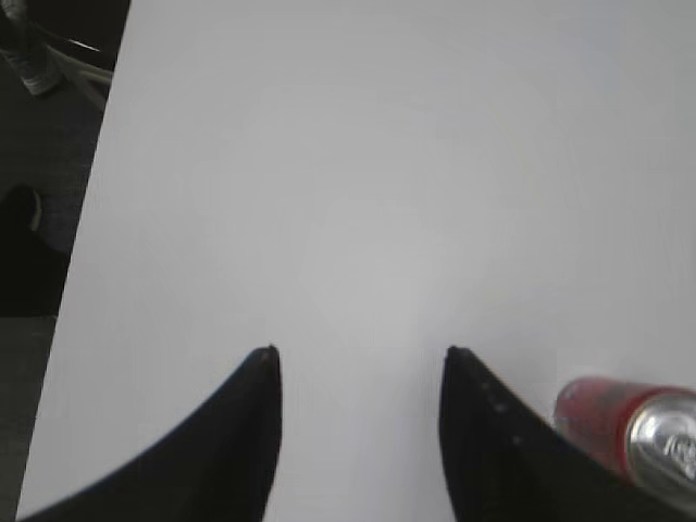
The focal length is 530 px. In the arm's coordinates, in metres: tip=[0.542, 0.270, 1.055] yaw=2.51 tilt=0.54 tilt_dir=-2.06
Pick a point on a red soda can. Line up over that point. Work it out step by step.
Red soda can: at (631, 430)
Spot straight below the gripper: (385, 353)
Offset right in the image ≈ 0.112 m
Offset up in the image ≈ -0.027 m
Image right, in the arm's axes = (cos(yaw), sin(yaw)) = (cos(2.51), sin(2.51)) = (-0.807, 0.590)
Image up, in the arm's axes = (-sin(yaw), cos(yaw)) = (-0.590, -0.807)
Move = offset right * image right + offset up * image up = 0.112 * (-0.807, 0.590) + (-0.027) * (-0.590, -0.807) = (-0.074, 0.088) m
Goal = tip + move = (0.542, 0.270) + (-0.074, 0.088) = (0.468, 0.358) m
Length of the move = sqrt((-0.074)^2 + 0.088^2) = 0.115 m
Lined up before the move (within 0.02 m)? 0.115 >= 0.02, so no
